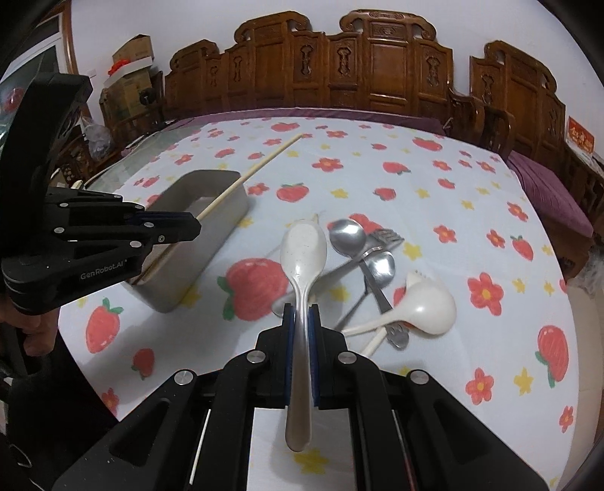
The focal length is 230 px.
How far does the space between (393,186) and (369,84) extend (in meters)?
1.022

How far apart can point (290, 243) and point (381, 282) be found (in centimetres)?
11.9

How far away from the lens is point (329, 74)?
0.993m

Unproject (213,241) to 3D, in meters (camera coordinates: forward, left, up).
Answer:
(0.270, 0.106, 0.016)

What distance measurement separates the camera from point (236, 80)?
46.53 inches

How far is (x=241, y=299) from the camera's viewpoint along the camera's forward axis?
0.233 m

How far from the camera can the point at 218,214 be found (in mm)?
265

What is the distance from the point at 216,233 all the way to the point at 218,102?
1.555 m

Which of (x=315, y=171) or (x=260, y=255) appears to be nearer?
(x=260, y=255)

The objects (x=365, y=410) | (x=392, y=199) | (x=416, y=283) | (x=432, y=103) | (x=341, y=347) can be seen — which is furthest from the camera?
(x=432, y=103)

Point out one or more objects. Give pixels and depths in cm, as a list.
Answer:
- white spoon (304, 249): 14.5 cm
- smaller steel spoon (379, 264): 22.5 cm

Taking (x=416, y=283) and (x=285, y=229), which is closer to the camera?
(x=416, y=283)

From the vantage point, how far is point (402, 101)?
3.058 feet

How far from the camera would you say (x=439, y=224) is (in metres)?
0.277

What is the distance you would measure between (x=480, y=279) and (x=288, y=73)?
141.6 centimetres

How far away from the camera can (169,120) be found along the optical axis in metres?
1.506

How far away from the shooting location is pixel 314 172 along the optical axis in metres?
0.387

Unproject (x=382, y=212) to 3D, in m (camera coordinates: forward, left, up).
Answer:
(0.301, -0.113, 0.057)
